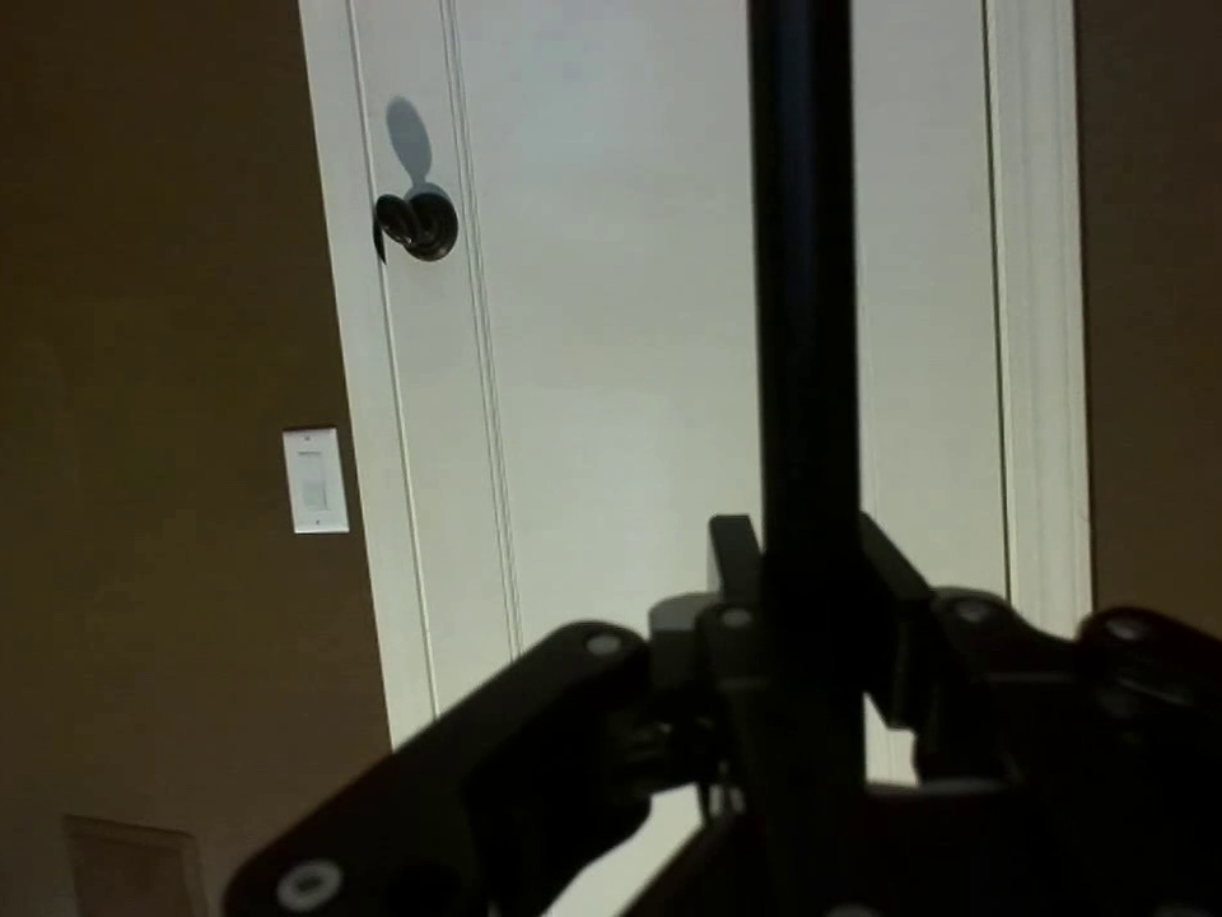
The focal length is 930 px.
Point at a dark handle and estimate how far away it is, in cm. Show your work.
Pixel: (416, 220)
Edges: (377, 226), (457, 226)
Apparent size = 457 - 377 = 80 px
Actual size ≈ 7.9 cm
Distance from the camera = focal length × actual size / apparent size = 930 × 7.9 / 80 = 91.8 cm
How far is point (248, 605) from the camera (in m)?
1.106
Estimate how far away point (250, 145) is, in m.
1.016
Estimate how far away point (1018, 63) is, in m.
0.735
